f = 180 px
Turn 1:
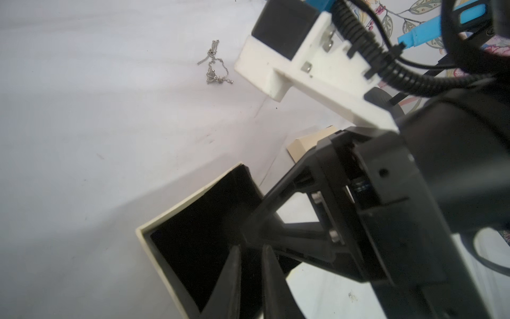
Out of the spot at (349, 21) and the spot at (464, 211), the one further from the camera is the spot at (349, 21).
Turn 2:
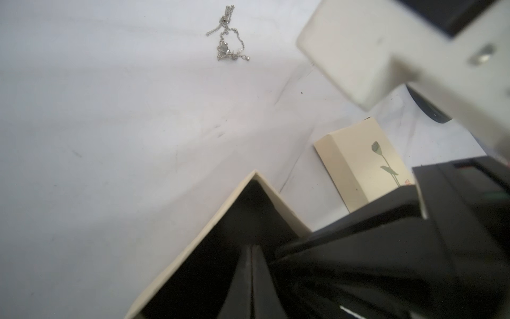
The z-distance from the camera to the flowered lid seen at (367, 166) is 16.6 centimetres.
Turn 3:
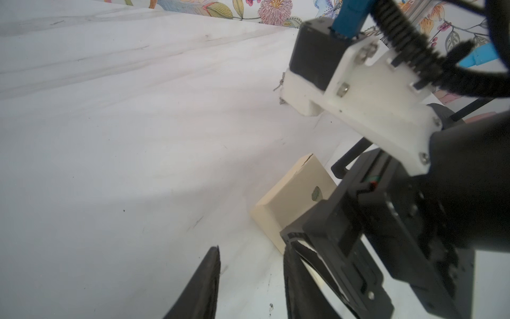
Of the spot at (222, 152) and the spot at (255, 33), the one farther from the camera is the spot at (255, 33).
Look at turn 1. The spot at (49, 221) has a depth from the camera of 11.2 centimetres.
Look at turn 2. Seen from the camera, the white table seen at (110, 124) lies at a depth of 12.1 centimetres.
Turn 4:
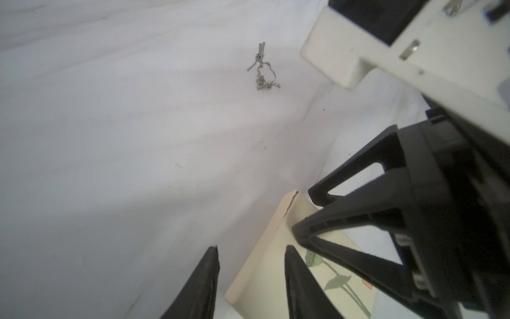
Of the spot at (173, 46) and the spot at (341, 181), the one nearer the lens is the spot at (341, 181).
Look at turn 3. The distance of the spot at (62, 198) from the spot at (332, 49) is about 25.6 centimetres.
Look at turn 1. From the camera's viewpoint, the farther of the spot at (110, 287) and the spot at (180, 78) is the spot at (180, 78).
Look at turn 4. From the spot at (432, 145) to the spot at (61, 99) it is 27.1 centimetres.
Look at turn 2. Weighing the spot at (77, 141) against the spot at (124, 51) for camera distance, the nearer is the spot at (77, 141).
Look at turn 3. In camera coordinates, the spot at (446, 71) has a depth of 7.4 centimetres.
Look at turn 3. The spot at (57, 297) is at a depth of 14.1 centimetres.
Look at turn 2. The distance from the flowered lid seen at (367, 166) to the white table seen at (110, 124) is 21.0 centimetres.
